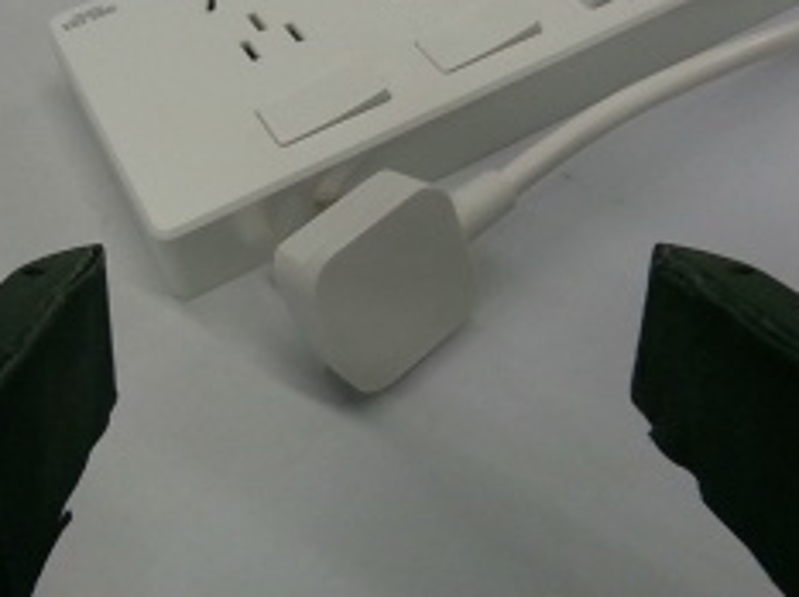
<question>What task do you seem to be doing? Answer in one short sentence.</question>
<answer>I seem to be reaching to grasp the white plug.</answer>
<question>how wide is the white plug @ (375, 279), more than 0.02 metres? Answer in JSON.</question>
<answer>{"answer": true}</answer>
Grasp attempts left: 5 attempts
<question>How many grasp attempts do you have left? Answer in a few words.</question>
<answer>5 attempts</answer>
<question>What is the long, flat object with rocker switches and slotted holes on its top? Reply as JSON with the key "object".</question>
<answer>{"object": "power strip"}</answer>
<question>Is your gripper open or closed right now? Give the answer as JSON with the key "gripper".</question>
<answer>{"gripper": "open"}</answer>
<question>Depth-wise, the strip @ (440, 18) or the white plug @ (375, 279): which comes first? Answer in JSON.</question>
<answer>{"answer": "white plug"}</answer>
